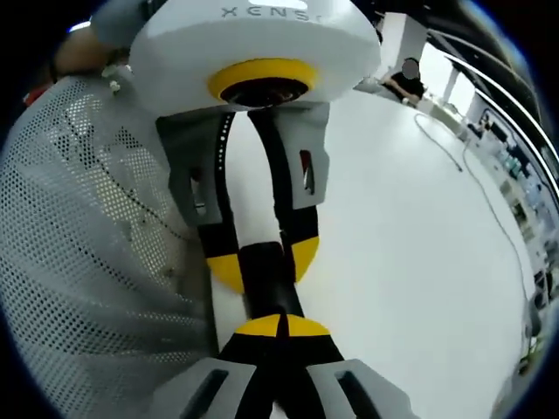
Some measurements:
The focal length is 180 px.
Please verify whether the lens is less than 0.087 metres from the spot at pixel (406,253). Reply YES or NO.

NO.

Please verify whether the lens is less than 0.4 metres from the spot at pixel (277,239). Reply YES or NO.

YES.

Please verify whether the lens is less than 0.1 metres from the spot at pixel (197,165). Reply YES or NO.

YES.

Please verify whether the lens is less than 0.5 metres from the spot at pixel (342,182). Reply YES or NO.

YES.

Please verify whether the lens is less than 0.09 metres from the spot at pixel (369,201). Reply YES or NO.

NO.

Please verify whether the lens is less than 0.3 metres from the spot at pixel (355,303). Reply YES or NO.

YES.

